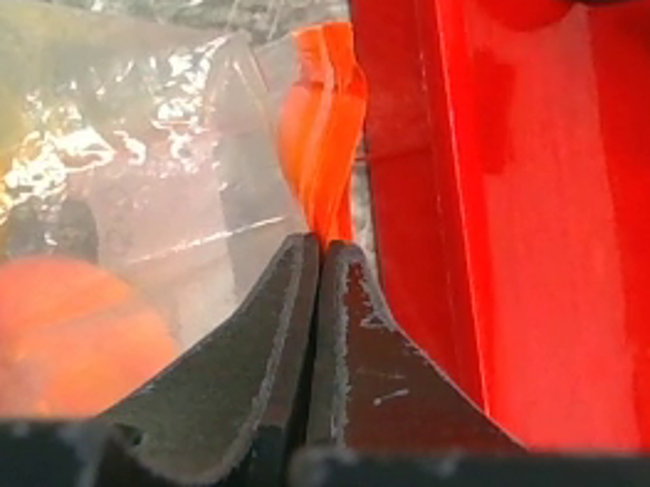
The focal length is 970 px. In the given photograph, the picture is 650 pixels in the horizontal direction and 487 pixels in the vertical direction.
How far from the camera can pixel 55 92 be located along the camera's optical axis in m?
0.349

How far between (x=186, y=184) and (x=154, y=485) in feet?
1.114

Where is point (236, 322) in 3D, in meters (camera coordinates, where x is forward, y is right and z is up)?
(0.108, -0.010, -0.008)

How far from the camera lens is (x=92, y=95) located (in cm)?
35.7

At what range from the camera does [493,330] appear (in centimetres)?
36.4

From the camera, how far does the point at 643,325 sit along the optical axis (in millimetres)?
526

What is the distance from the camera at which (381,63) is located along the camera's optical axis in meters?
0.404

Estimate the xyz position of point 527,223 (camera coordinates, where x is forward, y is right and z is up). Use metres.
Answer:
(0.480, 0.101, 0.010)

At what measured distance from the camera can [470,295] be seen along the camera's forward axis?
0.358 meters

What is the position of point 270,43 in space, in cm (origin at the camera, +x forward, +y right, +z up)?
(40.3, -2.3, 8.4)

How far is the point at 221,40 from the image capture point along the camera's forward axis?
390mm

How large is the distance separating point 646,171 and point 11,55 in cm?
35.5

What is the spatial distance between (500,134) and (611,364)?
5.42 inches

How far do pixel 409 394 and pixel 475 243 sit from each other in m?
0.275

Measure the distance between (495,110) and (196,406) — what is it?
406 millimetres

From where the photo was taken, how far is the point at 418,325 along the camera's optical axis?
0.396 metres

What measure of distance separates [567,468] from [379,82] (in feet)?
1.254

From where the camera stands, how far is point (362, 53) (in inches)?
16.47
